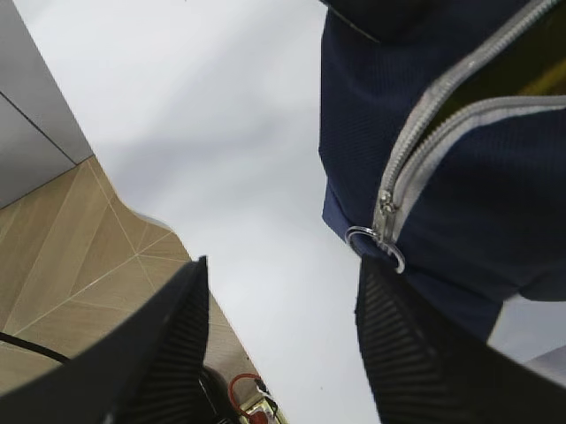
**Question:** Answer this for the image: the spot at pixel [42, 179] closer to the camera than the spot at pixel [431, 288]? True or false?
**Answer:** False

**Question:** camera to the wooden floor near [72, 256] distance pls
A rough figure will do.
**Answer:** Approximately 122 centimetres

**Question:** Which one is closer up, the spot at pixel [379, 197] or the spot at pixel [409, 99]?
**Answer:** The spot at pixel [409, 99]

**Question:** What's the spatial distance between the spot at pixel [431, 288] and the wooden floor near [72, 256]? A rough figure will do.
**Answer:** Approximately 123 centimetres

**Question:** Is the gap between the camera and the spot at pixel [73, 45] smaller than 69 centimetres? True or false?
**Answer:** True

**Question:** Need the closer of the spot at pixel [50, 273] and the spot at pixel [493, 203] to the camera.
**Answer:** The spot at pixel [493, 203]

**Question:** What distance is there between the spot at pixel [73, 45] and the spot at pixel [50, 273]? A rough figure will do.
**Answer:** Approximately 92 centimetres

